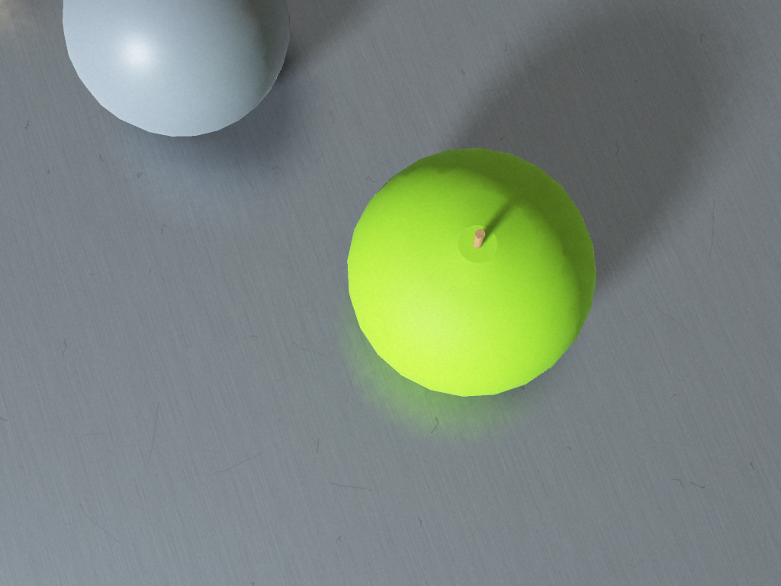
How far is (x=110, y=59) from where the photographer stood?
0.321 meters

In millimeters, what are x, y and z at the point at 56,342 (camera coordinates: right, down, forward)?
(-104, 16, 361)

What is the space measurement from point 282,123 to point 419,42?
2.07 inches

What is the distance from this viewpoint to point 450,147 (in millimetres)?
373

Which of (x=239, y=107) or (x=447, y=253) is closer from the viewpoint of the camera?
(x=447, y=253)

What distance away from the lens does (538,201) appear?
12.09 inches

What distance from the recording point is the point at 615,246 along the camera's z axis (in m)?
0.365

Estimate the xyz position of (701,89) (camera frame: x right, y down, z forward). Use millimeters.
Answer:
(101, -66, 376)

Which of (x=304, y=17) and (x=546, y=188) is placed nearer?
(x=546, y=188)

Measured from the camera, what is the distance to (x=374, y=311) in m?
0.312

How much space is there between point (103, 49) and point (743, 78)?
202mm

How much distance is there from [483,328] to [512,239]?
2.4 centimetres

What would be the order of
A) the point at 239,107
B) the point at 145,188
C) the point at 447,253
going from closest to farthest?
1. the point at 447,253
2. the point at 239,107
3. the point at 145,188

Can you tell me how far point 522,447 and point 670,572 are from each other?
0.057 metres

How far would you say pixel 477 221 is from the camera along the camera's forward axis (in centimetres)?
30.1

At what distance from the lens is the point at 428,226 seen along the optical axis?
0.302 meters

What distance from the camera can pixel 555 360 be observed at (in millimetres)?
319

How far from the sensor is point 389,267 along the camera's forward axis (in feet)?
1.001

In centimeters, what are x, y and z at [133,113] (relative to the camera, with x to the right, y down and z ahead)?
(-7.4, -5.2, 33.4)

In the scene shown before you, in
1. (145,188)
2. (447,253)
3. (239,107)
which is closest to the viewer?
(447,253)

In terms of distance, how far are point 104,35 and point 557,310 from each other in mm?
145

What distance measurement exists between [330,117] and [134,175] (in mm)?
66
